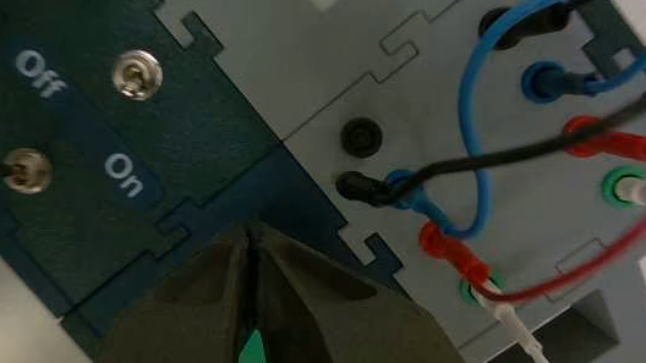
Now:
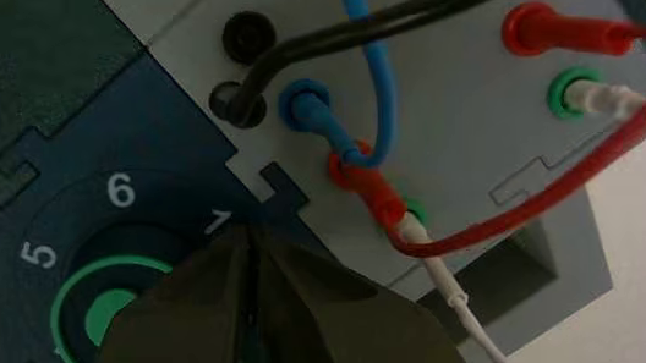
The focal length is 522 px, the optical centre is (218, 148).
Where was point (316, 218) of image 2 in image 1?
[409, 280]
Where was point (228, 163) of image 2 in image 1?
[339, 232]
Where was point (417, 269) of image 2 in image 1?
[496, 327]
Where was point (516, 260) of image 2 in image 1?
[585, 330]
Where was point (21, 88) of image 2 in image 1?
[185, 168]
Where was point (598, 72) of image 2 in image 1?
[642, 172]
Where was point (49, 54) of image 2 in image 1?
[209, 144]
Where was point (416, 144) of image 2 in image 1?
[492, 223]
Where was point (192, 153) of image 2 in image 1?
[312, 223]
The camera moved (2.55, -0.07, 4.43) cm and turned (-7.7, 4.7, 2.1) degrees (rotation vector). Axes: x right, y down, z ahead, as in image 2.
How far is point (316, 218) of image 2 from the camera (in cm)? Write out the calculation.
Match in image 1: (409, 280)
Lens distortion: small
Corrected for the turn = (409, 280) rotated by (7.7, -4.7, -2.1) degrees = (361, 199)
Disparity in x = 361 - 316 = 45 px
Pixels from centre = 361 - 218 = 143 px
Depth = (focal length * move right - pixels from centre * move ahead) / disparity = (522 * 2.55 - 143 * 4.43) / 45 = (1331.1 - 633.49) / 45 = 697.61 / 45 = 15.5 cm
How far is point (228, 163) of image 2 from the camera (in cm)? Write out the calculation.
Match in image 1: (339, 232)
Lens distortion: small
Corrected for the turn = (339, 232) rotated by (7.7, -4.7, -2.1) degrees = (295, 157)
Disparity in x = 295 - 228 = 67 px
Pixels from centre = 295 - 218 = 77 px
Depth = (focal length * move right - pixels from centre * move ahead) / disparity = (522 * 2.55 - 77 * 4.43) / 67 = (1331.1 - 341.11) / 67 = 989.99 / 67 = 14.8 cm
